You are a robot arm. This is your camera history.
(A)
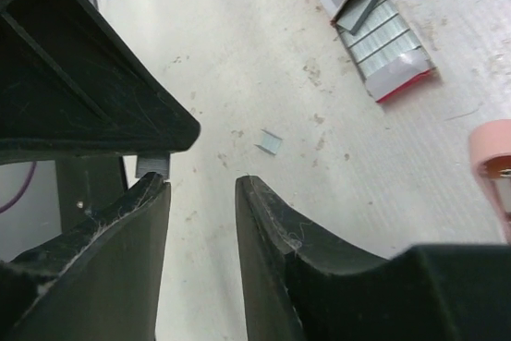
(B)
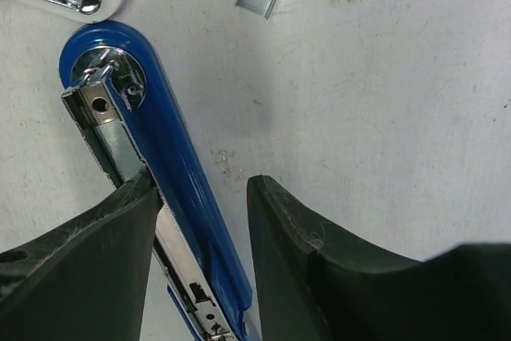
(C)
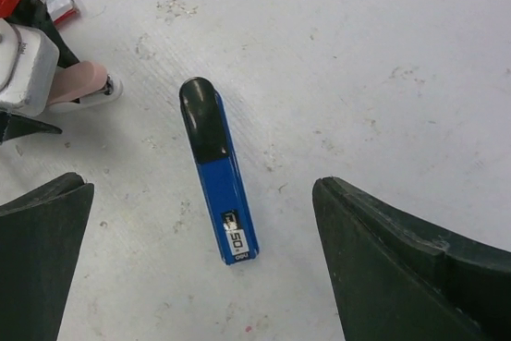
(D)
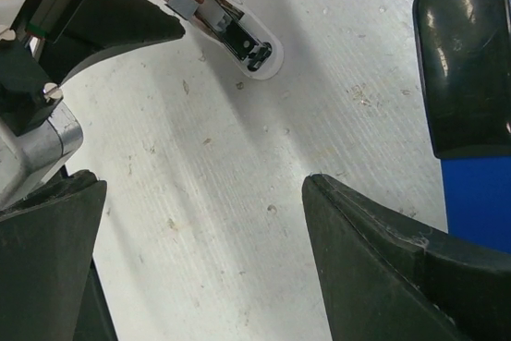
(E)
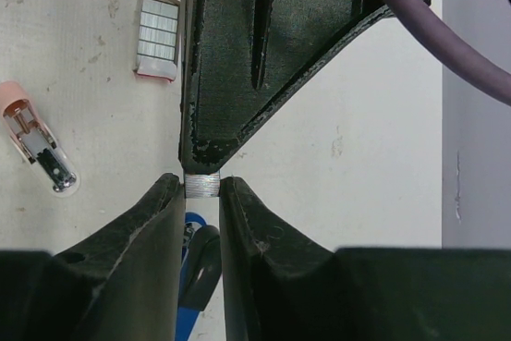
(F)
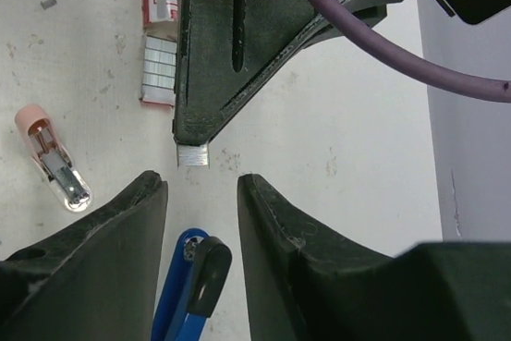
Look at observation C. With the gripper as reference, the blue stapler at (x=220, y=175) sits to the right.
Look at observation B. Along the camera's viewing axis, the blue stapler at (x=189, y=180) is 16.4 cm out.
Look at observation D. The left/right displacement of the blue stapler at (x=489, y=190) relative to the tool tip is 9.6 cm to the right.
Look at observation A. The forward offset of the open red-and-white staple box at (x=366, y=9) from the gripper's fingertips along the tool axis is 13.5 cm.
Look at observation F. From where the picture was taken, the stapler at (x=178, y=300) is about 37.6 cm away.
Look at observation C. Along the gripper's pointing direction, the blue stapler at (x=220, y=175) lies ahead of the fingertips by 8.7 cm.
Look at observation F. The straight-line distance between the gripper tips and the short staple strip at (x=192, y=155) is 1.3 cm.
